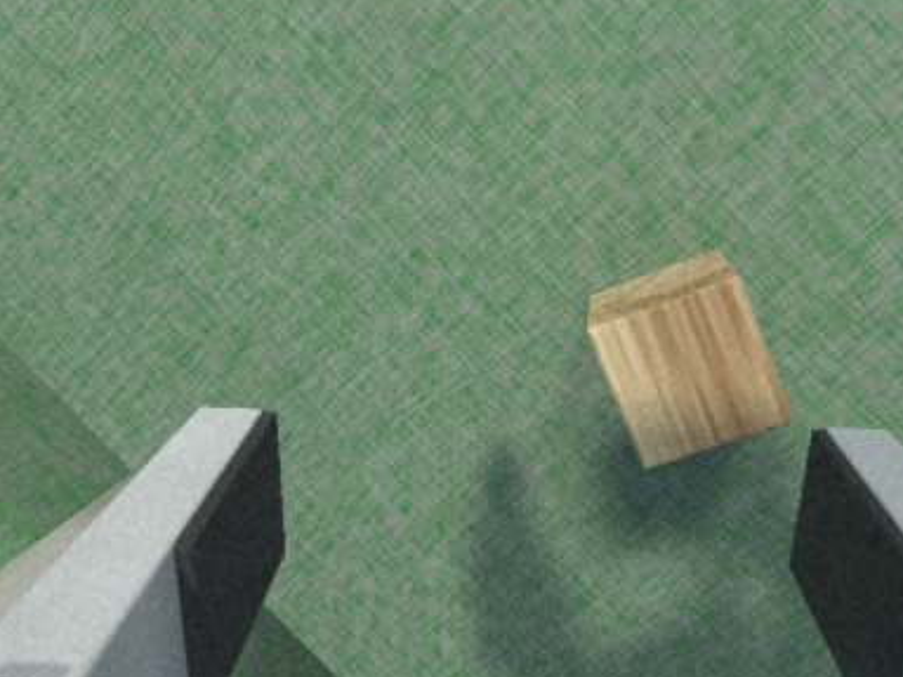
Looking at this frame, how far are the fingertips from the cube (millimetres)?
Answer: 109mm
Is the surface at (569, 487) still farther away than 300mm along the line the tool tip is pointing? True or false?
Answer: false
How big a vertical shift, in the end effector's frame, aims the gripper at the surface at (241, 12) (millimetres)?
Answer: 69mm up
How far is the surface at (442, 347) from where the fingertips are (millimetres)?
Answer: 159mm
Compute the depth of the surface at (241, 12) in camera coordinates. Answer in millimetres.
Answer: 250mm
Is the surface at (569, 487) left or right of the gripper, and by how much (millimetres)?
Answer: 14mm to the right
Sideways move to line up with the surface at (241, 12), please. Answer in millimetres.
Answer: 99mm to the left
